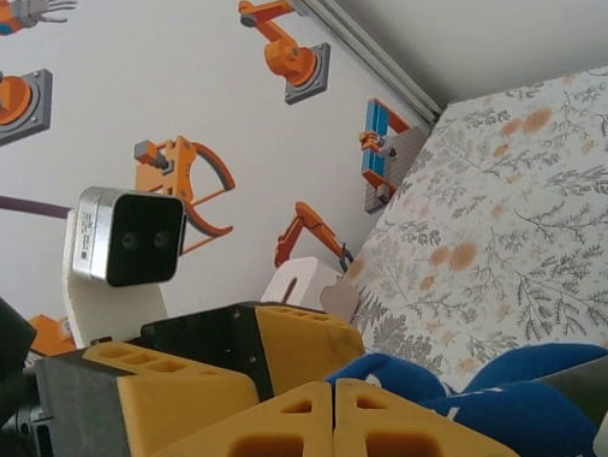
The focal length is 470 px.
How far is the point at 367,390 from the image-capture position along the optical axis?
84 millimetres

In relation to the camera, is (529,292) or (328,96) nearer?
(529,292)

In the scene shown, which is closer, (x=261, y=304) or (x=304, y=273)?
(x=261, y=304)

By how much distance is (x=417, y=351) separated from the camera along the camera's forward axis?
52.0cm

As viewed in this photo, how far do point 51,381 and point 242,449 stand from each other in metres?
0.113

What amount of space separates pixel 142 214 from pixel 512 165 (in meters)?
0.488

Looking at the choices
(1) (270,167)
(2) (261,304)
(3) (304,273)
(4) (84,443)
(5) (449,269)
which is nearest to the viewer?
(4) (84,443)

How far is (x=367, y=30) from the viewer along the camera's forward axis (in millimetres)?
815

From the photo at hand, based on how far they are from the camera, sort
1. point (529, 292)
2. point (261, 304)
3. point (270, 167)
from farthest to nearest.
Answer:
point (270, 167) > point (529, 292) > point (261, 304)

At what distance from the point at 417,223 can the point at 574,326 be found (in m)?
0.307

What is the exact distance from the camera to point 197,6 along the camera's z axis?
0.713m

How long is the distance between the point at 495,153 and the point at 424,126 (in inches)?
11.25

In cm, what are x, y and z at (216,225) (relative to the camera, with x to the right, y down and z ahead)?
(-13.6, -0.5, 75.0)

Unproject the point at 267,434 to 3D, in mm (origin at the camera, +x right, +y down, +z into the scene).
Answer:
(-6, 31, 72)

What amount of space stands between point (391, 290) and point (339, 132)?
1.037 ft

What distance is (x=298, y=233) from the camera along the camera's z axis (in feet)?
2.633

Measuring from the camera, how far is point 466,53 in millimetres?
730

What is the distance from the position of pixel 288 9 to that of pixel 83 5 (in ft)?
0.981

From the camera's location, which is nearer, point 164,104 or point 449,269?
point 449,269

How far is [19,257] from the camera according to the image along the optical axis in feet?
2.144

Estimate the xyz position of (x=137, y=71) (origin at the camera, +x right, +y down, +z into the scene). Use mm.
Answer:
(-237, -224, 690)

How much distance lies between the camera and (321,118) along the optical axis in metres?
0.802

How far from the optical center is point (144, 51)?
0.691 meters
